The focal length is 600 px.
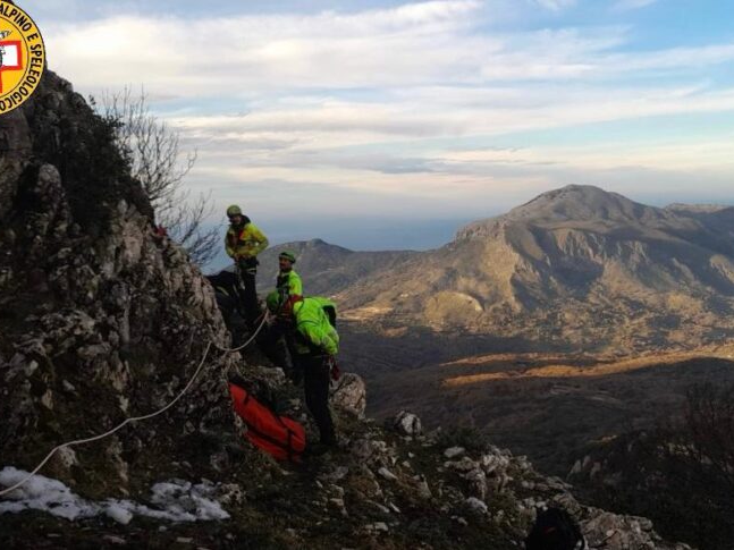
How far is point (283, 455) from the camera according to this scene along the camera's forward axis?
39.1ft

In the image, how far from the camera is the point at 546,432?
75624mm

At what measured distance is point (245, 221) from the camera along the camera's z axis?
16.5m

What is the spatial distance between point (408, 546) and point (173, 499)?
12.2ft

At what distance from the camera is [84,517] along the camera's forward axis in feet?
25.4

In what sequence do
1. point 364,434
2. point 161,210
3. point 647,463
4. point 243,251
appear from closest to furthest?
point 364,434 → point 243,251 → point 161,210 → point 647,463

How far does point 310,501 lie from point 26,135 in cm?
858

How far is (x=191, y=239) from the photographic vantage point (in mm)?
37198

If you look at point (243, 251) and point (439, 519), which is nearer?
point (439, 519)

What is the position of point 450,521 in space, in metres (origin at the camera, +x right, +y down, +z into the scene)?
(1.67, 4.85, 11.76)

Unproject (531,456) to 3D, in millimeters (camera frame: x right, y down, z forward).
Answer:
(17378, 19116, 62069)

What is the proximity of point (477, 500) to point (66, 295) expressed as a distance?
916 centimetres

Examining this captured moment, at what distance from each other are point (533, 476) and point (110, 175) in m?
15.0

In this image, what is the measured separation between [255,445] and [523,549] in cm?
561

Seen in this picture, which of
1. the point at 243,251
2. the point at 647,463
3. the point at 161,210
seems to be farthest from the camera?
the point at 647,463

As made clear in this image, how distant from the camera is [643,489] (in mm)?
36492

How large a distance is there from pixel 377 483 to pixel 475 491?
3.35 meters

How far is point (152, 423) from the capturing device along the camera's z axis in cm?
1042

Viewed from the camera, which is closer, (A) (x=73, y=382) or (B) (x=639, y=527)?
(A) (x=73, y=382)

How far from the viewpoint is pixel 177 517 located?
853 cm

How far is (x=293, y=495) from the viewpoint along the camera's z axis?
1032 cm

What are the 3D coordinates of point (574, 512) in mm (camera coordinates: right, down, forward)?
(5517, 6292, 15524)

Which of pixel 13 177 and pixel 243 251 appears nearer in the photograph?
pixel 13 177
